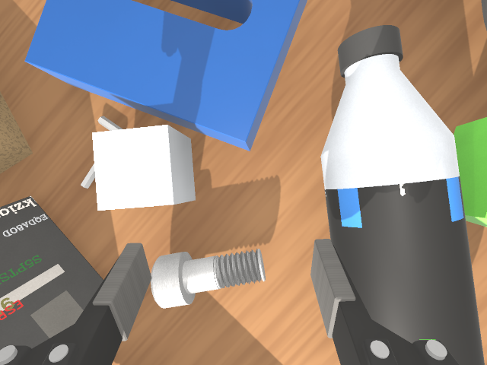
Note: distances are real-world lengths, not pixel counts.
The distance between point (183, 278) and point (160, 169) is 6.5 centimetres.
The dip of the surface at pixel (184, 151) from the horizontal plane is 90°.
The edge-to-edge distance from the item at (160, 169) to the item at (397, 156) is 7.9 centimetres.
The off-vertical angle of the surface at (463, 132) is 0°.
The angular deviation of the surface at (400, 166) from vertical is 81°.
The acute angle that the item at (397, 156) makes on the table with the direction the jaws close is 85°.
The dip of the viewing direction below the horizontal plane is 85°.
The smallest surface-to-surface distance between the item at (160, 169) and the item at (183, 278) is 3.1 centimetres.
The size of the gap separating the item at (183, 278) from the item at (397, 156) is 3.9 centimetres.
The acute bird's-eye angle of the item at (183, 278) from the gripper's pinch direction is 10°.
